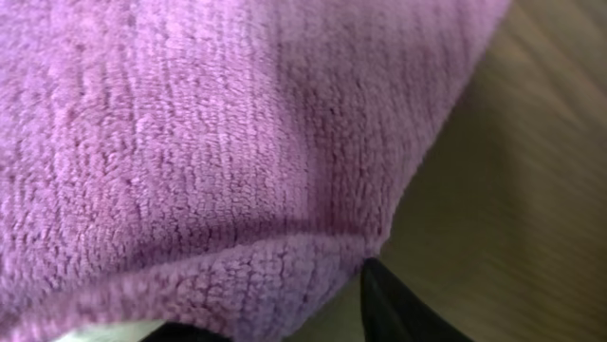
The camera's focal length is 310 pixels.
The lilac cloth at [220, 124] is positioned to the gripper's left.
In the gripper's forward direction, the gap from the tips to the lilac cloth at [220, 124] measures 2 cm.
